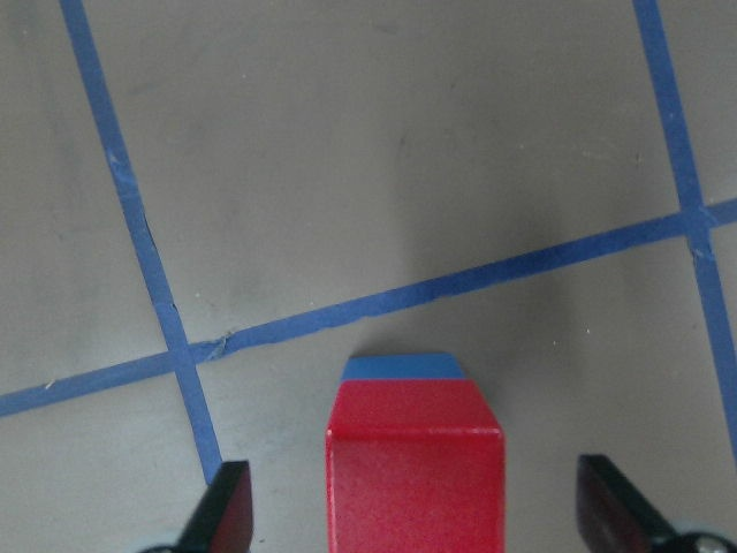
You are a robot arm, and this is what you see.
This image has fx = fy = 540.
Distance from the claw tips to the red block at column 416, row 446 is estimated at 19 mm.
